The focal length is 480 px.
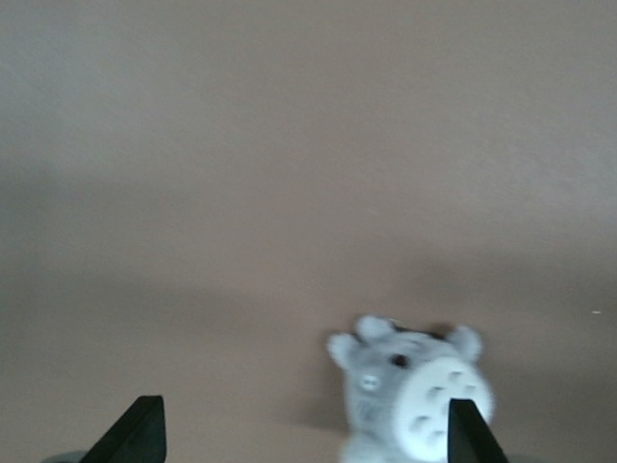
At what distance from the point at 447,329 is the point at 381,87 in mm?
175

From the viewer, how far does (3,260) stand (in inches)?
13.47

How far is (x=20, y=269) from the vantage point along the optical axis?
342 mm

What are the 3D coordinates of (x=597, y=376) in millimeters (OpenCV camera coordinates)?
(214, 107, 339)

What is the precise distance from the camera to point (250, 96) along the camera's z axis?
324mm

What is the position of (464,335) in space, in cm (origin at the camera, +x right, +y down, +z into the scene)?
(11.0, 7.4, 33.1)

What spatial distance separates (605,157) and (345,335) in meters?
0.219

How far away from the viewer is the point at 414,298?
0.337 m

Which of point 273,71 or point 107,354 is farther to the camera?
point 107,354

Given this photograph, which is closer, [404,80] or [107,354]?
[404,80]

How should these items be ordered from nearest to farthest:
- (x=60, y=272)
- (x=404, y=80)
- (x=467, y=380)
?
(x=467, y=380)
(x=404, y=80)
(x=60, y=272)

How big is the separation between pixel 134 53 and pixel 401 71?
176 millimetres

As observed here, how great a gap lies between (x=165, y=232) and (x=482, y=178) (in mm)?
221

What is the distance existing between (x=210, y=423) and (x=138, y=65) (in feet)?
0.834

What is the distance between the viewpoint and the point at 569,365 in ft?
1.111

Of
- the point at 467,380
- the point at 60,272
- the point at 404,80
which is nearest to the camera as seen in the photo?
the point at 467,380

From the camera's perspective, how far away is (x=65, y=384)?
1.151 feet

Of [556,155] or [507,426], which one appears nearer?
[556,155]

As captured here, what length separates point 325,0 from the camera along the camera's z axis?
1.037 feet

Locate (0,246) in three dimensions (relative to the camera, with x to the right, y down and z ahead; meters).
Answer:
(-0.211, 0.010, 0.341)

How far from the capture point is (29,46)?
1.069ft

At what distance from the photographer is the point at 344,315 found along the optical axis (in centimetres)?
34.0

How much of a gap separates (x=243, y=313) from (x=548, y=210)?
22.5cm
